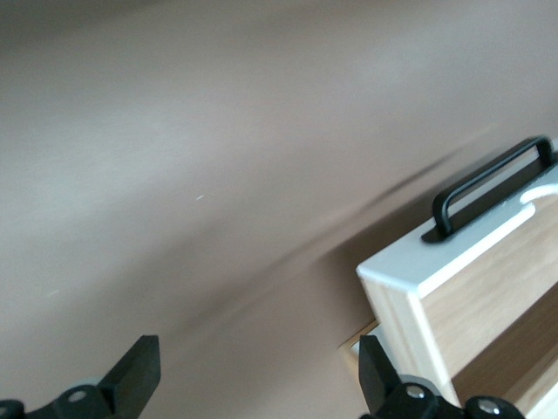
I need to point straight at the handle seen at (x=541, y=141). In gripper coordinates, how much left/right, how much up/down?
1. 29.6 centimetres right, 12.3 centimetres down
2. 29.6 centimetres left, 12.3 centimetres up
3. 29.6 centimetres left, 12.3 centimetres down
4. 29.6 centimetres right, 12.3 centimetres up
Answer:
4
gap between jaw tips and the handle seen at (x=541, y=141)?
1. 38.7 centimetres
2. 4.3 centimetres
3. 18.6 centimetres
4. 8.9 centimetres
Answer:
1
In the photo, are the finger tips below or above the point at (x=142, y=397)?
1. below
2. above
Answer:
2
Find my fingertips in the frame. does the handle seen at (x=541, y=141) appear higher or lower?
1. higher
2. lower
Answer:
1
